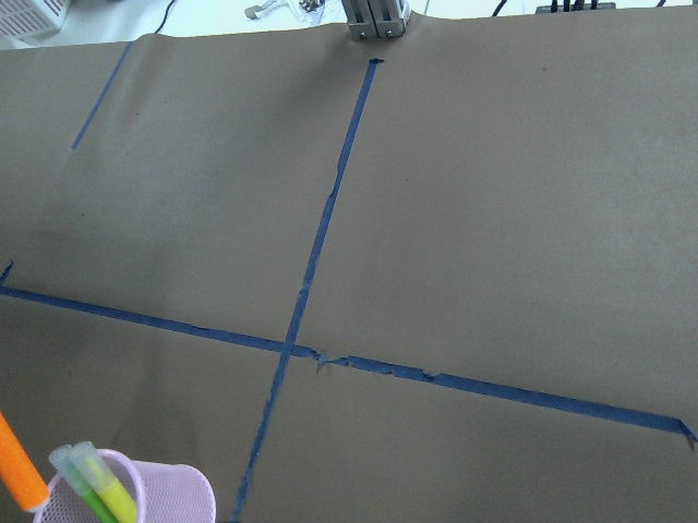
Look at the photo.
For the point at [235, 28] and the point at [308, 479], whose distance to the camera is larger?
point at [235, 28]
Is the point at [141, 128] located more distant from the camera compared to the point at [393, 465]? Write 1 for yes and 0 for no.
1
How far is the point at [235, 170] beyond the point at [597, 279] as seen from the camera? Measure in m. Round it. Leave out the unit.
0.17
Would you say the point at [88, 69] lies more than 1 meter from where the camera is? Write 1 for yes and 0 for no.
0
